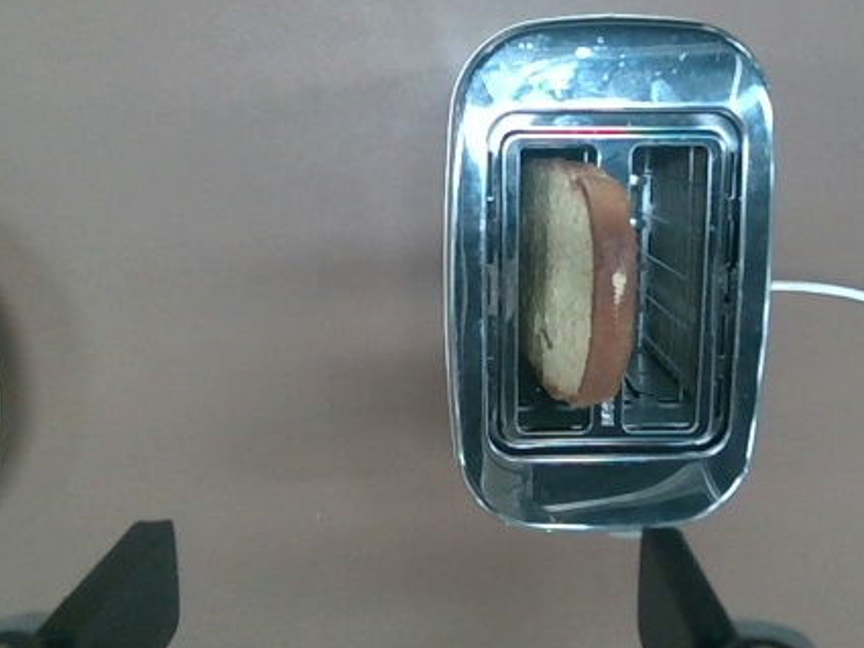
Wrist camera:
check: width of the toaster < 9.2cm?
no
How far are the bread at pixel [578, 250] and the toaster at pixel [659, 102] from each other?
about 8.2cm
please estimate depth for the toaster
about 35.7cm
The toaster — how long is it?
about 24.8cm
